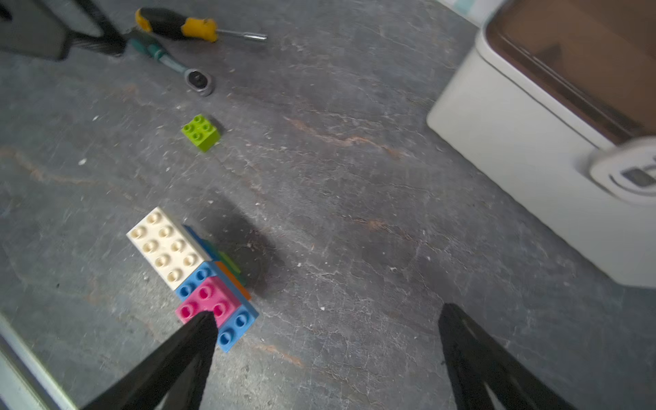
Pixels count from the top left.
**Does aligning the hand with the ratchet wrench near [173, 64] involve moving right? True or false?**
false

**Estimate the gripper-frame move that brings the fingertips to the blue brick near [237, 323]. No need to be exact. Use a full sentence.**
The fingertips will meet the blue brick near [237, 323] after a gripper-frame move of 7 cm left, 8 cm down and 6 cm forward.

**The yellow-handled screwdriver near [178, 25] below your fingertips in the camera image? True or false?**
False.

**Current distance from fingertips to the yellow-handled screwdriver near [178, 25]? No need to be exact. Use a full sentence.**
Distance from the claw tips to the yellow-handled screwdriver near [178, 25] is estimated at 42 cm.

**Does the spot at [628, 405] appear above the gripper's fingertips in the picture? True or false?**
False.

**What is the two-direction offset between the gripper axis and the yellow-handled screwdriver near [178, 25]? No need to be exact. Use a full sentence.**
To center the yellow-handled screwdriver near [178, 25] on the tool axis, the gripper moves 21 cm left and 15 cm up.

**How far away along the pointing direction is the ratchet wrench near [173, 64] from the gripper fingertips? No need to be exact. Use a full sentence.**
To be level with the ratchet wrench near [173, 64], the gripper must still advance 31 cm.

